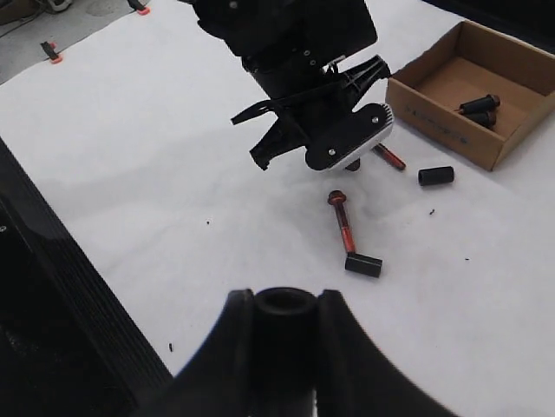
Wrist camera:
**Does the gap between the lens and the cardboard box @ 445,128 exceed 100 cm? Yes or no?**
no

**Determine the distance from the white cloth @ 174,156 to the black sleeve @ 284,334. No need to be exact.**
47 cm

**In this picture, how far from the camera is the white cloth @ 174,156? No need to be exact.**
54 cm

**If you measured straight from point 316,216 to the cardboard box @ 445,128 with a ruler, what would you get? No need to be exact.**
18 cm

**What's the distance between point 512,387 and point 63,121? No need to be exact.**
62 cm

